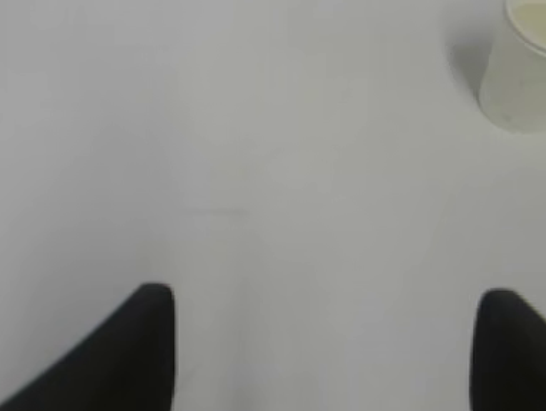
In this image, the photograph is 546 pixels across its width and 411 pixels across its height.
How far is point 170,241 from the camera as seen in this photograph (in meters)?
0.393

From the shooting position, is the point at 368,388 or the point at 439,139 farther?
the point at 439,139

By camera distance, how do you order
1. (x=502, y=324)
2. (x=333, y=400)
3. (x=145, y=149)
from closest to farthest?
1. (x=502, y=324)
2. (x=333, y=400)
3. (x=145, y=149)

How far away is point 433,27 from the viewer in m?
0.509

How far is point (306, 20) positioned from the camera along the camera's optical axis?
503mm

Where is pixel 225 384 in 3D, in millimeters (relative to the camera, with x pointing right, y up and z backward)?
(-22, -85, -352)

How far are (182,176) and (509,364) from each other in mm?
330

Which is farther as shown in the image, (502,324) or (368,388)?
(368,388)

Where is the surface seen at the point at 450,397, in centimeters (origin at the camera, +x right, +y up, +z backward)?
(8.8, -9.3, -35.3)

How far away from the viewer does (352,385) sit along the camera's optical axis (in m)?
0.354

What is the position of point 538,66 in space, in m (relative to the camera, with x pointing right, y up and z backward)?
(0.152, 0.079, -0.390)

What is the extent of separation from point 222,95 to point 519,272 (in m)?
0.213

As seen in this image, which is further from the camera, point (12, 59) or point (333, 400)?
point (12, 59)

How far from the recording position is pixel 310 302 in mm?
377

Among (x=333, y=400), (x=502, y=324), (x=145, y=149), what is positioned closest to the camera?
(x=502, y=324)

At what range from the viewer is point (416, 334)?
1.215 ft

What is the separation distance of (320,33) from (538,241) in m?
0.209

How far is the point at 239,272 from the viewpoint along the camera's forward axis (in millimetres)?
385

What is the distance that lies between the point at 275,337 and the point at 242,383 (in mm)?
28

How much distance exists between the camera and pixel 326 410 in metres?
0.347

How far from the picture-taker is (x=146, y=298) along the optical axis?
113 mm

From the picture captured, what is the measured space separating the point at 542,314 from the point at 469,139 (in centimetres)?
12.2

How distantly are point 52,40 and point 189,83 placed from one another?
0.098m
